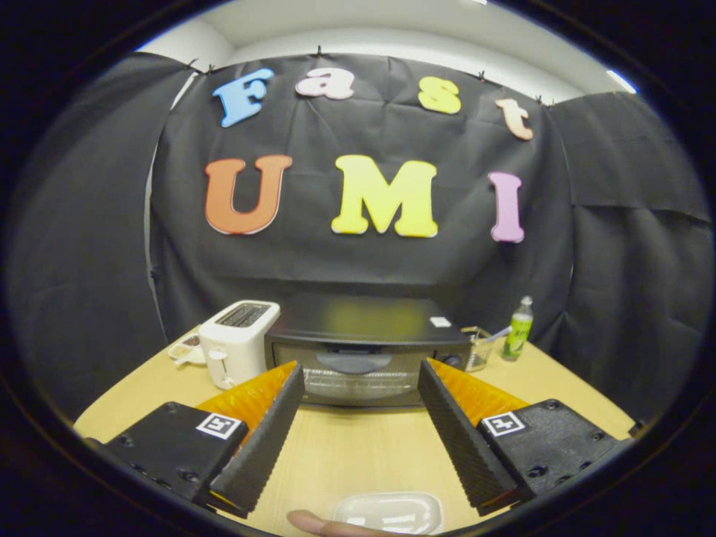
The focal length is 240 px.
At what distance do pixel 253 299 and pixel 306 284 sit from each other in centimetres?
18.3

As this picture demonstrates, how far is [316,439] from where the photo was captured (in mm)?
302

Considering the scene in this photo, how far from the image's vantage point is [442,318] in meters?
0.437

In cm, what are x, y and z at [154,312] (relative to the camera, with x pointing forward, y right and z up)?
(68.6, -79.2, -18.5)

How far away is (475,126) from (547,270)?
750 millimetres

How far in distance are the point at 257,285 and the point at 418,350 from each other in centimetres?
56.4

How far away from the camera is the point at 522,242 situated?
78.9 cm

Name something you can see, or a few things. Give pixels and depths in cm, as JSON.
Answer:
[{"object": "small plate", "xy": [186, 350], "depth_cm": 48.1}]

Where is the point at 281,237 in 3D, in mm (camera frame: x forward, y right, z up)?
(729, -237, 112)

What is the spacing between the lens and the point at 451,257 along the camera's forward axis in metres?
0.769

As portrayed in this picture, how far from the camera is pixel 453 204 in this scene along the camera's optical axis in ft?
2.550

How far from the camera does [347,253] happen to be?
75.1 centimetres

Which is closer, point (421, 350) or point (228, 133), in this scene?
point (421, 350)

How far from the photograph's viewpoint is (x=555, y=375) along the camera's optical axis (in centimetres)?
42.9

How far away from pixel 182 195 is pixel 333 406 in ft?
2.904

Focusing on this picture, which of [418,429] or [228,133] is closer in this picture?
[418,429]

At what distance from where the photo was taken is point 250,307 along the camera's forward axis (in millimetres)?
518

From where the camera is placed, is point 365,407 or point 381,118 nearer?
point 365,407
